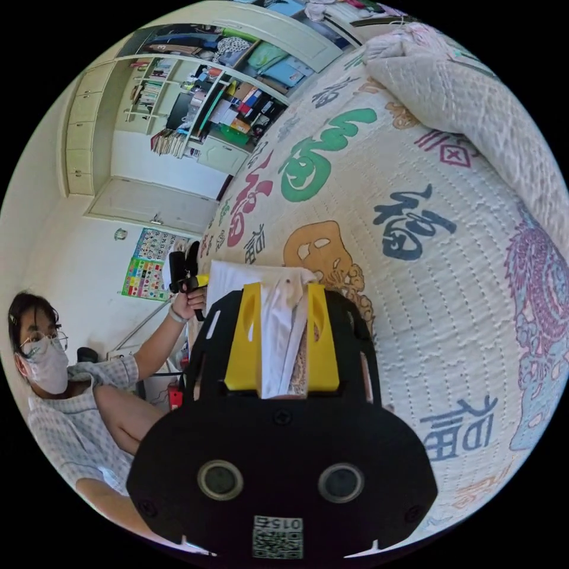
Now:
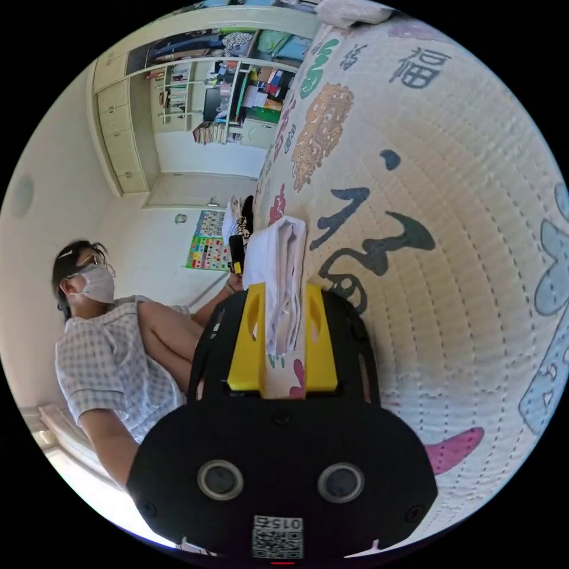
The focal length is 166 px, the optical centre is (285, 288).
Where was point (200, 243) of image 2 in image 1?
[138, 267]
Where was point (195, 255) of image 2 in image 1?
[132, 281]
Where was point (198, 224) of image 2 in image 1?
[138, 244]
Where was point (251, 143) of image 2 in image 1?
[208, 162]
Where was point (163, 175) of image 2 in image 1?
[112, 178]
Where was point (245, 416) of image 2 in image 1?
on the gripper
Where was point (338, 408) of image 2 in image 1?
on the gripper
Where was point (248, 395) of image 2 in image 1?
on the gripper
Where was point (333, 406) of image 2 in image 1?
on the gripper
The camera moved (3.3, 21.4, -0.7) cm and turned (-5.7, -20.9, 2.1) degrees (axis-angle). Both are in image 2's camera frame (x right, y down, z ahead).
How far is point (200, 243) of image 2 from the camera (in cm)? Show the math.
Same point in image 1: (138, 267)
Lens distortion: too large to triangulate
Estimated depth ≈ 190.2 cm
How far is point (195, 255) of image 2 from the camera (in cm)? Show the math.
Same point in image 1: (132, 281)
Lens distortion: too large to triangulate
Estimated depth ≈ 184.1 cm
